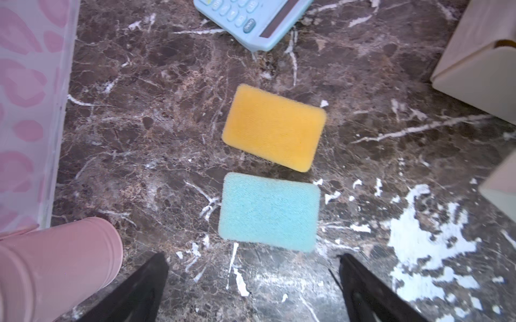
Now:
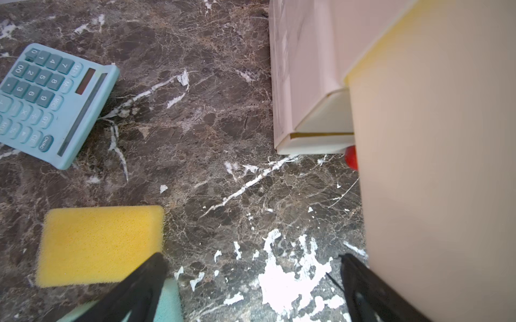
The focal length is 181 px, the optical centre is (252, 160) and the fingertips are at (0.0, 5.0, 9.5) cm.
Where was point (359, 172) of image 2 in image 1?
out of view
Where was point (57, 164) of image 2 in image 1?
[263, 44]
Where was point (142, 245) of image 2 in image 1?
[307, 141]
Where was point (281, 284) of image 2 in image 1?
[412, 237]
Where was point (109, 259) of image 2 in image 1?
[279, 142]
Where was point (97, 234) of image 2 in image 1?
[273, 117]
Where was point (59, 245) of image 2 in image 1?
[243, 114]
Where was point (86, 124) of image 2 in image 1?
[296, 15]
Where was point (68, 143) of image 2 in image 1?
[275, 28]
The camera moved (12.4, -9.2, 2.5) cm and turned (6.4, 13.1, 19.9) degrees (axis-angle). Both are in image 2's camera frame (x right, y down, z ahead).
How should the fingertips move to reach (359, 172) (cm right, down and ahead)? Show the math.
Match in image 1: out of view, so can't triangulate
Depth ≈ 9.2 cm
Right of the camera = (x − centre x) × depth ÷ focal length = (359 − 252) × 9.2 ÷ 181 = 5.4 cm
Down from the camera = (y − centre y) × depth ÷ focal length = (172 − 160) × 9.2 ÷ 181 = 0.6 cm
From the fingertips = (right, down, depth) − fingertips = (5.4, 0.6, 9.2) − (0.0, 5.0, 9.5) = (5.4, -4.4, -0.3) cm
Between the fingers? no
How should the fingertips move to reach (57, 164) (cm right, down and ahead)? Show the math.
Match in image 1: (263, 44)
Lens distortion: small
With the camera's turn undone = (263, 44) rotated by (-6.4, -13.1, -19.9) degrees = (187, 77)
Disparity in x = 187 − 57 = 130 px
Pixels from centre = 187 − 252 = -65 px
Depth = (focal length × move right − pixels from centre × move ahead) ÷ disparity = (181 × 12.4 − (-65) × 2.5) ÷ 130 = (2244.4 − (-162.5)) ÷ 130 = 2406.9 ÷ 130 = 18.5 cm
Right of the camera = (x − centre x) × depth ÷ focal length = (57 − 252) × 18.5 ÷ 181 = -19.9 cm
Down from the camera = (y − centre y) × depth ÷ focal length = (164 − 160) × 18.5 ÷ 181 = 0.4 cm
From the fingertips = (right, down, depth) − fingertips = (-19.9, 0.4, 18.5) − (0.0, 5.0, 9.5) = (-19.9, -4.6, 9.0) cm
Between the fingers? no
